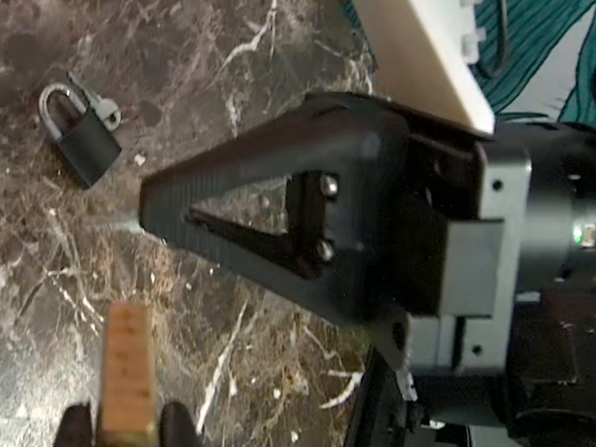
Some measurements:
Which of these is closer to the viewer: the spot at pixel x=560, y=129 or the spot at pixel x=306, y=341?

Should be the spot at pixel x=560, y=129.

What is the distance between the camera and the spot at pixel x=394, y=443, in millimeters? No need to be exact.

445 mm from the camera.

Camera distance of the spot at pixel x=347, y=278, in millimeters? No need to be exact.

I'd say 197 mm.

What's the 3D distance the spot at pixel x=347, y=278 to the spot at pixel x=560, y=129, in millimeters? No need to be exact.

87 mm or so.

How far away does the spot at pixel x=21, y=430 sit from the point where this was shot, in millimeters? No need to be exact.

224 mm or so.

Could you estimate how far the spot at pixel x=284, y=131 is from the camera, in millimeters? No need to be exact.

About 195 mm from the camera.

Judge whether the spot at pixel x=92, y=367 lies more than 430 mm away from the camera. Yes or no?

No.

